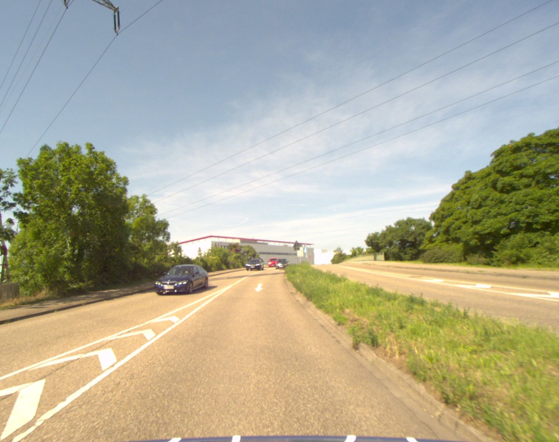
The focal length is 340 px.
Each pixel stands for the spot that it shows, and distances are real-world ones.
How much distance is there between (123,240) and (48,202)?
416cm

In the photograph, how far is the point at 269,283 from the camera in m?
20.8

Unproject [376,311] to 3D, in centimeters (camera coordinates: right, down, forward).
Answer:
(218, 213, 799)

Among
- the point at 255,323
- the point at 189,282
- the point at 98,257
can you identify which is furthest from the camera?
the point at 98,257

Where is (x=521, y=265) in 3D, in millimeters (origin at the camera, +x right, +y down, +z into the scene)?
(14521, 2939, 22695)

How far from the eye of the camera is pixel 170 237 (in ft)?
107

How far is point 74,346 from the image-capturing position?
6657 millimetres

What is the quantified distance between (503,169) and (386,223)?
2213 centimetres

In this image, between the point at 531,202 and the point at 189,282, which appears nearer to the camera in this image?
the point at 189,282

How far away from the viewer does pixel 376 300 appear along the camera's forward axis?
31.2 feet

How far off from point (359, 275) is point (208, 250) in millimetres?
58334

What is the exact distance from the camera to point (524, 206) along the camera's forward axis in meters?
27.1

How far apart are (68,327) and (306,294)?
7492mm

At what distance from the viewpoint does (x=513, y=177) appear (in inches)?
1121

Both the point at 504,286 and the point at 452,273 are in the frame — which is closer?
the point at 504,286

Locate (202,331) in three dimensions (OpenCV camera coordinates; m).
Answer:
(-1.97, 2.76, 8.06)

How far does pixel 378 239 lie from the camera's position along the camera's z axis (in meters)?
52.6

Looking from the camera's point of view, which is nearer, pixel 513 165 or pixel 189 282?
pixel 189 282

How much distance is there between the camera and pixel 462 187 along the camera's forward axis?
125ft

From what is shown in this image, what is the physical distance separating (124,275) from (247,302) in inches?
504

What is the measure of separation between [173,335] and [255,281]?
613 inches

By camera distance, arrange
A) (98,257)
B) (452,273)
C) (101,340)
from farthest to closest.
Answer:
1. (452,273)
2. (98,257)
3. (101,340)

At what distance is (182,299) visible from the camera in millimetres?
14871
